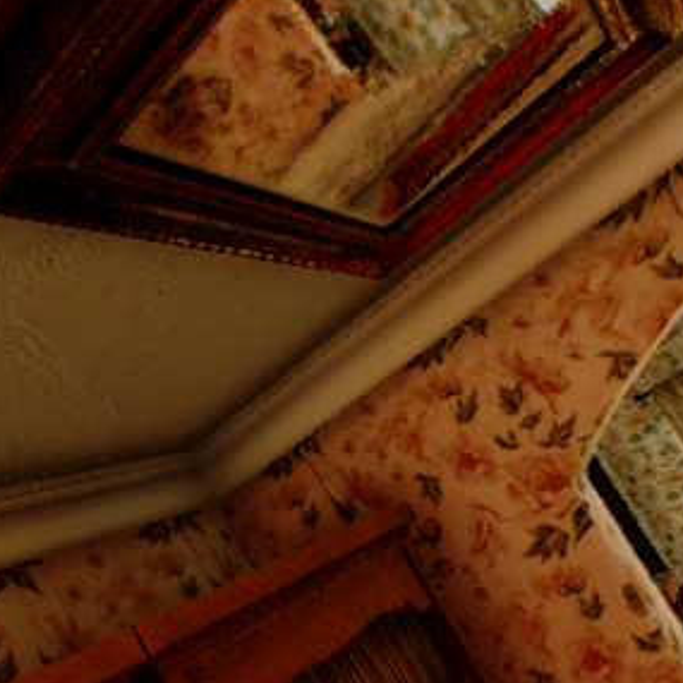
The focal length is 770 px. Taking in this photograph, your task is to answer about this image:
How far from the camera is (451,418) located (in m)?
2.70

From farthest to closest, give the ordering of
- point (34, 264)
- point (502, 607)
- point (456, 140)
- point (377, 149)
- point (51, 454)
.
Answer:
point (502, 607) > point (51, 454) > point (456, 140) > point (377, 149) > point (34, 264)

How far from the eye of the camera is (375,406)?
2.85 metres

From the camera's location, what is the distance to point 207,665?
64.9 inches

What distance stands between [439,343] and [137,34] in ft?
5.81

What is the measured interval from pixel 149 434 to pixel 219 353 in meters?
0.53

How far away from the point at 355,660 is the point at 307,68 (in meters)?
1.59

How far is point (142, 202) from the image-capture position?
1.45 metres

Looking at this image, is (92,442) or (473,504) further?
(473,504)

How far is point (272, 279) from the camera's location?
83.9 inches

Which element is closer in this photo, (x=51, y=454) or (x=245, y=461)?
(x=51, y=454)

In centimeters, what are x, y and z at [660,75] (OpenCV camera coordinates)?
(91, -73, 230)

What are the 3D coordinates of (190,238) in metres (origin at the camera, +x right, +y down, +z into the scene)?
(-0.29, -0.19, 1.57)

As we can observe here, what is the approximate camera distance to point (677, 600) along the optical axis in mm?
5595

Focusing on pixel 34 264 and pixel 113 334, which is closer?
pixel 34 264

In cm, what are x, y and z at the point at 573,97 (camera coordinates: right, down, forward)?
(60, -60, 208)

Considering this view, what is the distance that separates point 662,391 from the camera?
8.76 metres

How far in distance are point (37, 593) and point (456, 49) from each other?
1899 millimetres

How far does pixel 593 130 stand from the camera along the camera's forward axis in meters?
2.38

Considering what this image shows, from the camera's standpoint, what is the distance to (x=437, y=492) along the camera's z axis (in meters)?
2.73

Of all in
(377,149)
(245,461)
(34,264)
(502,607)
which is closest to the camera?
(34,264)

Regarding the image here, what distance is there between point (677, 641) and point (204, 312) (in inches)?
74.1

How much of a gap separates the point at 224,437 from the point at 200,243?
155 centimetres
